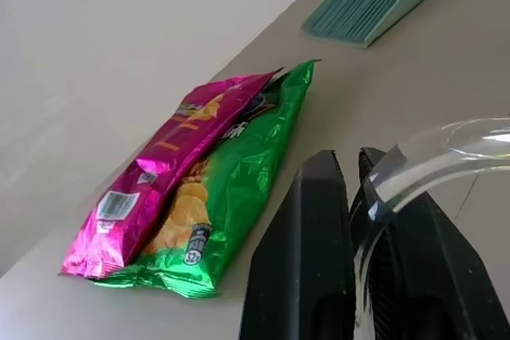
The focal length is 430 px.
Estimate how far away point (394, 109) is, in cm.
29.5
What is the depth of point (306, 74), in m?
0.34
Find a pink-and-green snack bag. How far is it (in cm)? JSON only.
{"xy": [113, 235], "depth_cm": 28.3}
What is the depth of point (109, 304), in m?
0.30
